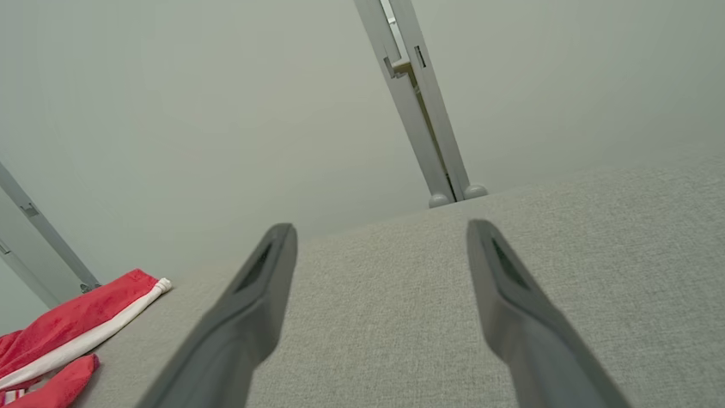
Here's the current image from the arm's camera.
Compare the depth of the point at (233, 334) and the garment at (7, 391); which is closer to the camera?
the point at (233, 334)
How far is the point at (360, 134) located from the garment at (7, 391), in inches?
23 in
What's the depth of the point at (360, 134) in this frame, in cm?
76 cm
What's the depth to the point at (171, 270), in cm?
106 cm
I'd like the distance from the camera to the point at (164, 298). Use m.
0.56 m
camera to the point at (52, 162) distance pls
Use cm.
97 cm
